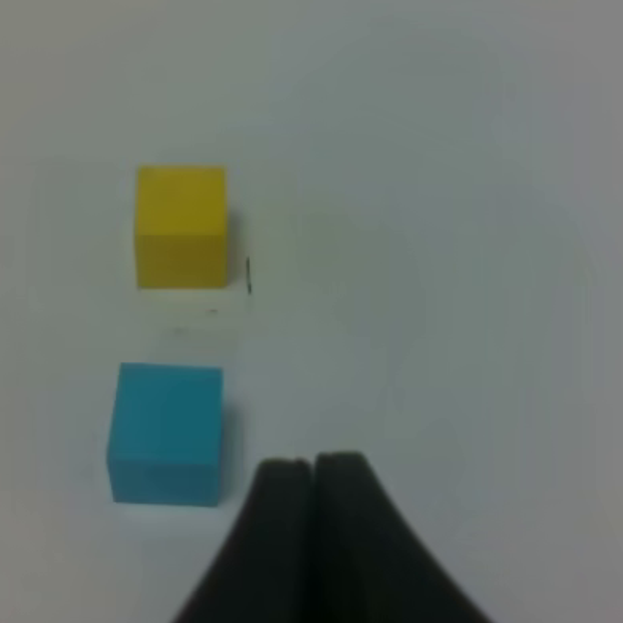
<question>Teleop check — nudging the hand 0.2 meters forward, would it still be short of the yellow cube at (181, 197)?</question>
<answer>Yes</answer>
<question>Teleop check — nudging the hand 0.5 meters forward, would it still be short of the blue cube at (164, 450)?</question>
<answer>No</answer>
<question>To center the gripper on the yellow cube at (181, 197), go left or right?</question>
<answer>Left</answer>
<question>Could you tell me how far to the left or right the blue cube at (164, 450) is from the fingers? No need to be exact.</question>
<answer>4 centimeters left</answer>
